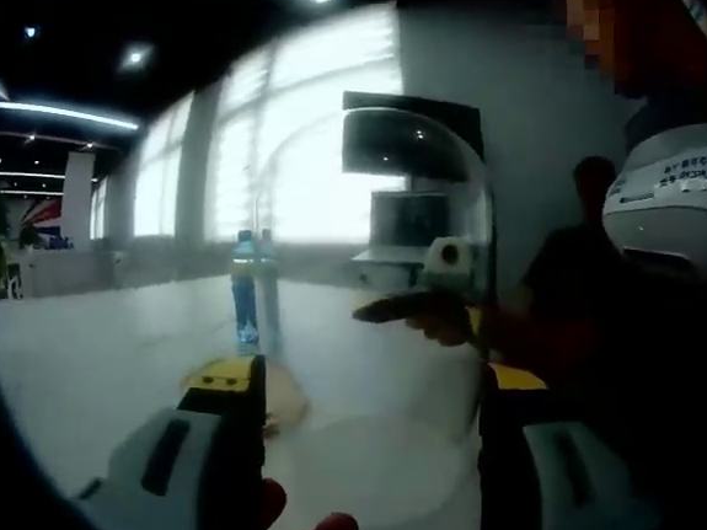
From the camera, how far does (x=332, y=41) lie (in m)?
1.44

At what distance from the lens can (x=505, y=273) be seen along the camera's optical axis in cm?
107.8

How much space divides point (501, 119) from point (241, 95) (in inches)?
85.73

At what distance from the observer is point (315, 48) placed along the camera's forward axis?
150.5cm

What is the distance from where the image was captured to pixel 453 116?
3.087 ft

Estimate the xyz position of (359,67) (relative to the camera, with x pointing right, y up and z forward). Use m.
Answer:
(0.010, 1.302, 1.359)

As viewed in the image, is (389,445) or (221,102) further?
(221,102)

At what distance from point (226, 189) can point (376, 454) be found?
2239 millimetres

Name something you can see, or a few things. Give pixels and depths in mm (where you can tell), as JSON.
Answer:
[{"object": "cover", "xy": [418, 198]}, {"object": "bottle", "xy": [245, 287], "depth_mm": 454}]

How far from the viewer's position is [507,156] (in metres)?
1.03

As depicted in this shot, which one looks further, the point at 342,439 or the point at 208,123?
the point at 208,123

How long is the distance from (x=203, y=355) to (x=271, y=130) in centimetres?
179.4

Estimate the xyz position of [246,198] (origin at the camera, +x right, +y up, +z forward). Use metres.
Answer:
(-0.841, 0.504, 1.864)

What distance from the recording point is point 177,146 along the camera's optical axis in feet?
7.93

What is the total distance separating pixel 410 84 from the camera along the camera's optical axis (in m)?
1.23

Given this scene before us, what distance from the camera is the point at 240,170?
188.4 centimetres

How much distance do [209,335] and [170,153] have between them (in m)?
3.25

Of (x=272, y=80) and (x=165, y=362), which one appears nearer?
(x=165, y=362)
